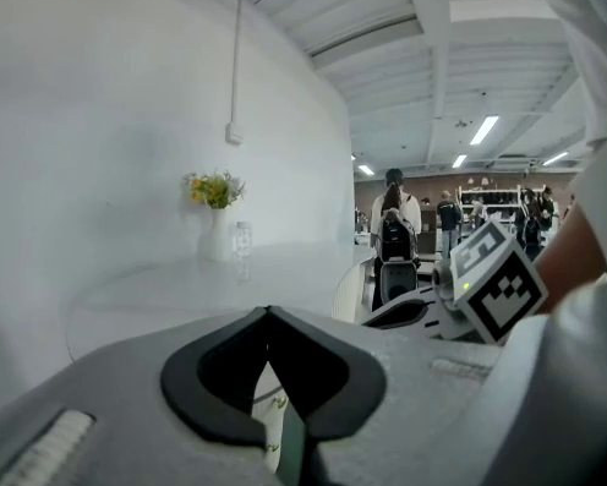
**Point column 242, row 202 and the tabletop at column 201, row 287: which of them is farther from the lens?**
Point column 242, row 202

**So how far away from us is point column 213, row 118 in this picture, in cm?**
67.1 cm

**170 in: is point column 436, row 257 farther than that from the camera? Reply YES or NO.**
NO

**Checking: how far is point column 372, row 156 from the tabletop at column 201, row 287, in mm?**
5689 mm

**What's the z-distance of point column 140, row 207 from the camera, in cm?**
47.8 cm

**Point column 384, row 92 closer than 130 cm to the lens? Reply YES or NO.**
NO

